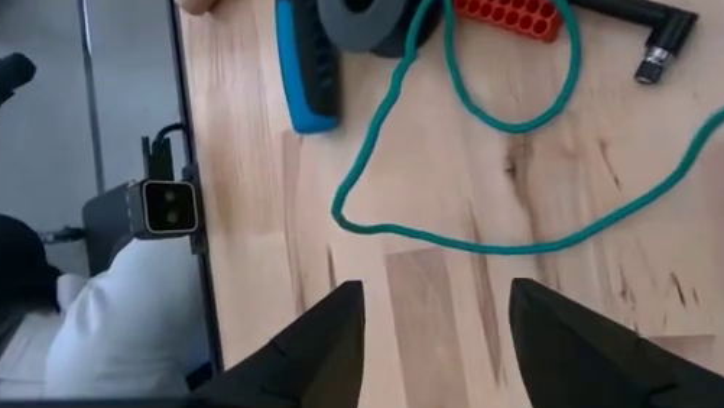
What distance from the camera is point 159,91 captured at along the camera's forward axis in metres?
1.862

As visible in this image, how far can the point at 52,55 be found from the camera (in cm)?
244.9

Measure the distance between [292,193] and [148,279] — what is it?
22.8cm

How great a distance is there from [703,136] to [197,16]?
15.55 inches

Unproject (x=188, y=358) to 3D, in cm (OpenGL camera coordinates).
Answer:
(-19.4, -17.3, -53.1)

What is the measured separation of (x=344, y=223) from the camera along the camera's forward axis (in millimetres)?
320

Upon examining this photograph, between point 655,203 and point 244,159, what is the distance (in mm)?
293

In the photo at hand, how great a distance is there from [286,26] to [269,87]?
0.064 meters

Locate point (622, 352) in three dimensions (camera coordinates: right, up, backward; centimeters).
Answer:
(3.8, -2.2, -6.5)

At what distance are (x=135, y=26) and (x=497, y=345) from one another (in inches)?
84.16

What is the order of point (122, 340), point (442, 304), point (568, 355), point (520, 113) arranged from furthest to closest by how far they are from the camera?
point (122, 340)
point (442, 304)
point (520, 113)
point (568, 355)

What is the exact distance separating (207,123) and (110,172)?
1946 millimetres

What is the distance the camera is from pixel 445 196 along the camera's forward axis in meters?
0.275

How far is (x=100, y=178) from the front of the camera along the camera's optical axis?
2.170m

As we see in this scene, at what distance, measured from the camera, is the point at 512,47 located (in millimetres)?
249

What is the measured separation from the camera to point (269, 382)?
0.061 m

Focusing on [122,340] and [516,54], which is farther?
[122,340]

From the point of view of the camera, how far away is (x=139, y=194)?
1.258 feet

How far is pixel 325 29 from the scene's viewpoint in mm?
288

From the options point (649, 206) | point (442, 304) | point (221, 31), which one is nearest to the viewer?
point (649, 206)

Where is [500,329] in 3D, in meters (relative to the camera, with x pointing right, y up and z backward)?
(0.077, -0.069, -0.252)

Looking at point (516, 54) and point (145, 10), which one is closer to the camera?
point (516, 54)
